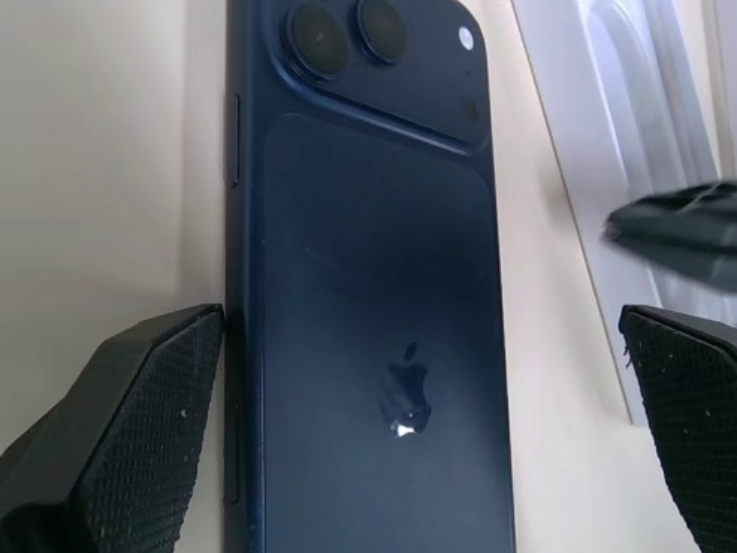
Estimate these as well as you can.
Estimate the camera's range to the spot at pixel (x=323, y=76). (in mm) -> The depth is 112 mm.
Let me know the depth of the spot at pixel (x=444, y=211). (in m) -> Estimated at 0.136 m.
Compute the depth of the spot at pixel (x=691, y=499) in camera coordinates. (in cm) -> 8.1 cm, roughly.
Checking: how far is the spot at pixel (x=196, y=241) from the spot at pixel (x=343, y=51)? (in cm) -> My estimate is 4.8 cm.
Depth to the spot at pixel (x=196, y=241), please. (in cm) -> The camera is 10.3 cm from the spot at pixel (x=196, y=241).
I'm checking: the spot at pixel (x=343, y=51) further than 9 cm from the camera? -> Yes
